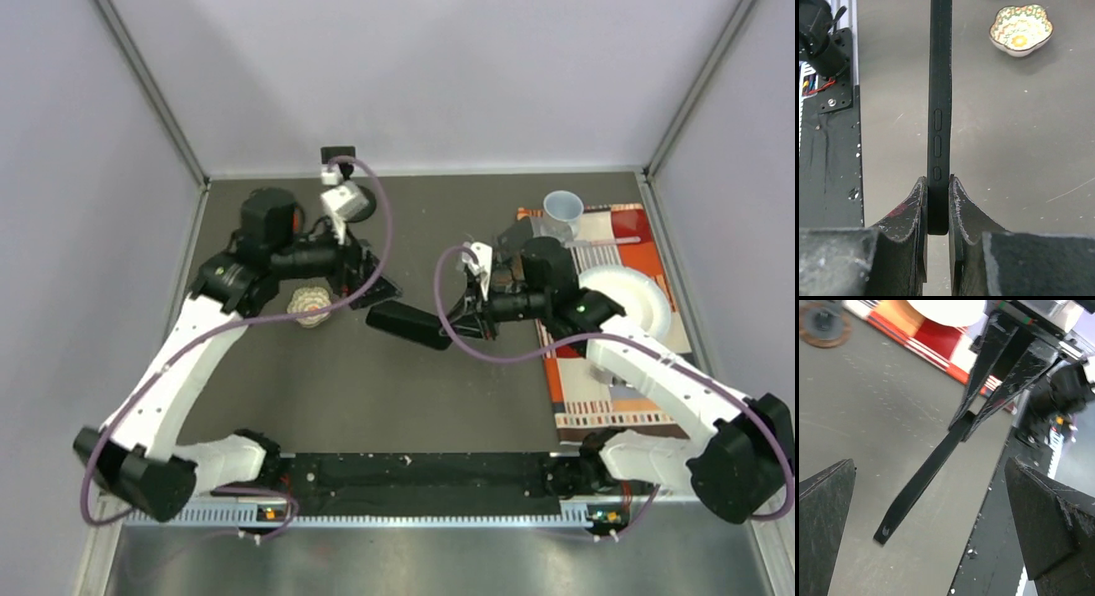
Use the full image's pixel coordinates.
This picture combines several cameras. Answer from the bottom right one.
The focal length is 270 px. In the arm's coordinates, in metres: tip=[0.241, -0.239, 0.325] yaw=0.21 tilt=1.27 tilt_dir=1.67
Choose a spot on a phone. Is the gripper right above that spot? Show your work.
Phone: pixel (920, 486)
Spot straight below the gripper: (902, 486)
Error right in the image ≈ 0.014 m
Error up in the image ≈ 0.000 m
Image right, in the arm's axes = (cos(yaw), sin(yaw)) = (cos(0.21), sin(0.21)) = (0.978, 0.208)
Image up, in the arm's axes = (-sin(yaw), cos(yaw)) = (-0.208, 0.978)
Move = error right × image right + error up × image up = 0.014 × (0.978, 0.208) + 0.000 × (-0.208, 0.978) = (0.014, 0.003) m
Target = tip + move = (0.241, -0.239) + (0.014, 0.003) = (0.255, -0.236) m
Distance to move = √(0.014² + 0.003²) = 0.014 m
Lined up (within 0.02 m)? 0.014 < 0.02, so yes
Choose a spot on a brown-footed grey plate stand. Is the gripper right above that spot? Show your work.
Brown-footed grey plate stand: pixel (823, 324)
Spot straight below the gripper: (902, 486)
Error right in the image ≈ -0.107 m
Error up in the image ≈ 0.317 m
Image right, in the arm's axes = (cos(yaw), sin(yaw)) = (cos(0.21), sin(0.21)) = (0.978, 0.208)
Image up, in the arm's axes = (-sin(yaw), cos(yaw)) = (-0.208, 0.978)
Move = error right × image right + error up × image up = -0.107 × (0.978, 0.208) + 0.317 × (-0.208, 0.978) = (-0.171, 0.288) m
Target = tip + move = (0.241, -0.239) + (-0.171, 0.288) = (0.070, 0.049) m
Distance to move = √((-0.171)² + 0.288²) = 0.335 m
Lined up (within 0.02 m)? 0.335 ≥ 0.02, so no
